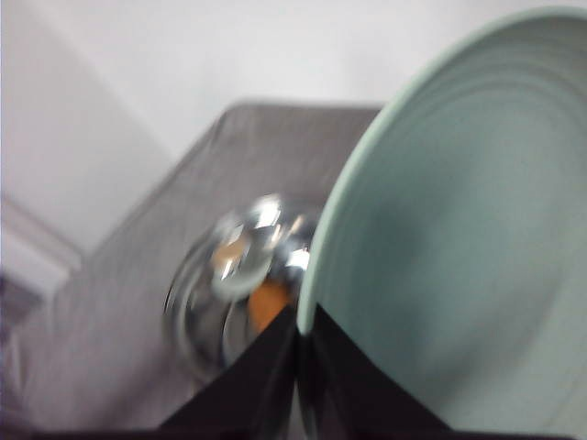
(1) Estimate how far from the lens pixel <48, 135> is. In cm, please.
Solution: ~141.1 cm.
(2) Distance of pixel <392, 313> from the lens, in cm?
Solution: ~15.6 cm.
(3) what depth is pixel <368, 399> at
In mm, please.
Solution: ~75 mm.
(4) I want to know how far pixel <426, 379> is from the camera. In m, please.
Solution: ~0.166 m.
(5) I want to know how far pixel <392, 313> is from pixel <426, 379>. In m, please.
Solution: ~0.034 m.
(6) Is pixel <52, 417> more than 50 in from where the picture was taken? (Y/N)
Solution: N.
